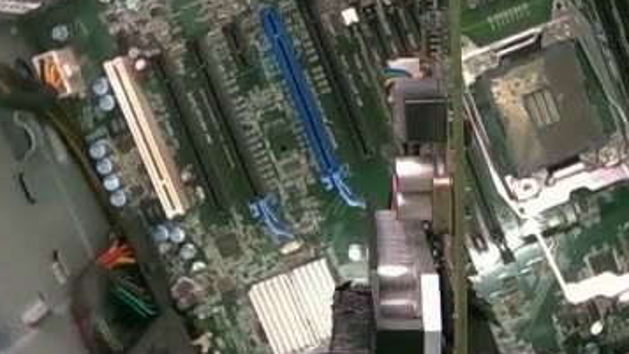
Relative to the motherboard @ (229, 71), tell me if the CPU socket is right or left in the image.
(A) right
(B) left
A
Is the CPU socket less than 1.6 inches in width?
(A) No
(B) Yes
A
